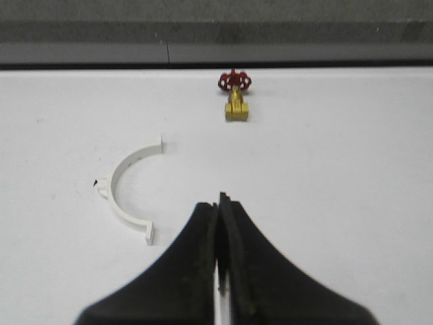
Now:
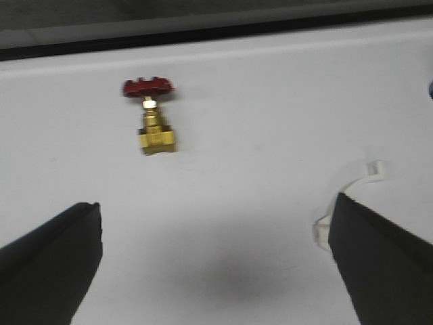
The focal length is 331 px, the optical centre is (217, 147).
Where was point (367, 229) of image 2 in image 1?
on the gripper
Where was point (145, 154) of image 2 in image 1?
[226, 121]
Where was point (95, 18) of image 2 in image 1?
[208, 38]
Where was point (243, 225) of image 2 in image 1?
[296, 170]
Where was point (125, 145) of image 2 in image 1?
[213, 116]
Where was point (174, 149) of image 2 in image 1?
[247, 121]
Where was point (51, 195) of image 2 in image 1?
[161, 137]
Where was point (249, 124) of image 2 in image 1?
[302, 112]
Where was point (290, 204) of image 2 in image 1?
[333, 161]
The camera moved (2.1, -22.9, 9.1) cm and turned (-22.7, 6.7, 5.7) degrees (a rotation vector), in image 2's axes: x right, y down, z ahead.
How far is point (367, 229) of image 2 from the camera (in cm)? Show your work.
In image 1: it moves with the camera, so can't triangulate
Depth ≈ 8.5 cm
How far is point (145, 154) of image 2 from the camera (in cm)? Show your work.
In image 1: (226, 121)
Lens distortion: small
With the camera's turn undone = (226, 121) rotated by (22.7, -6.7, -5.7) degrees = (175, -22)
Shift in y = -22 - 154 = -176 px
Pixels from centre = -22 - 147 = -169 px
Depth = (focal length * move down - pixels from centre * move ahead) / shift = (331 * (-22.9) - (-169) * 9.1) / (-176) = (-7579.9 - (-1537.9)) / (-176) = -6042 / (-176) = 34.3 cm
